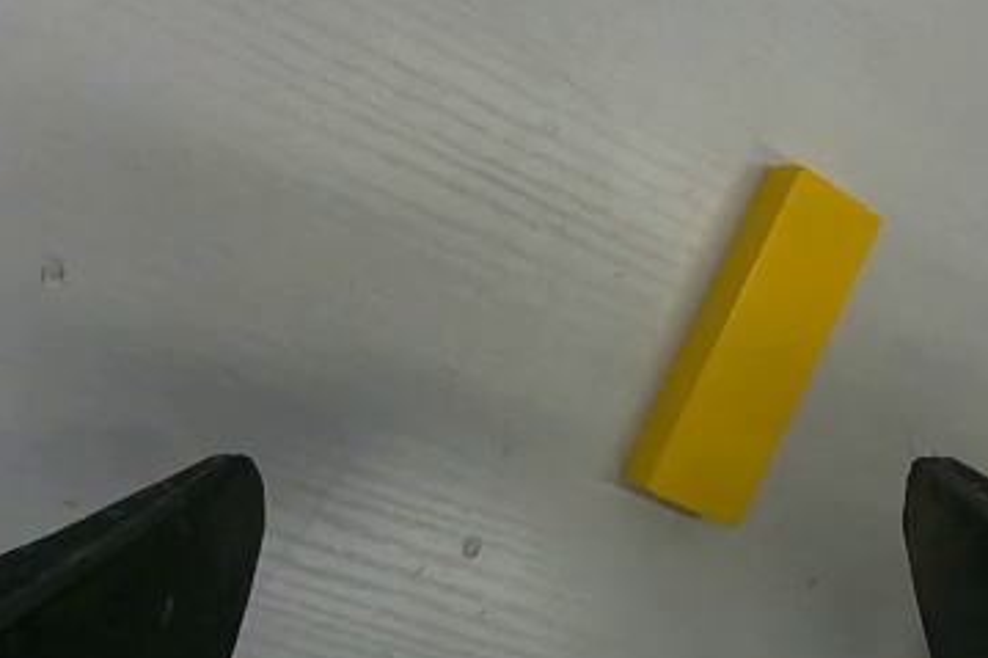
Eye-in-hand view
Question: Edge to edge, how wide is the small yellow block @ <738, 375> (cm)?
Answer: 2.8 centimetres.

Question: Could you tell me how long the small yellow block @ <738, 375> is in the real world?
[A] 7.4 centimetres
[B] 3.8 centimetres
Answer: [A] 7.4 centimetres

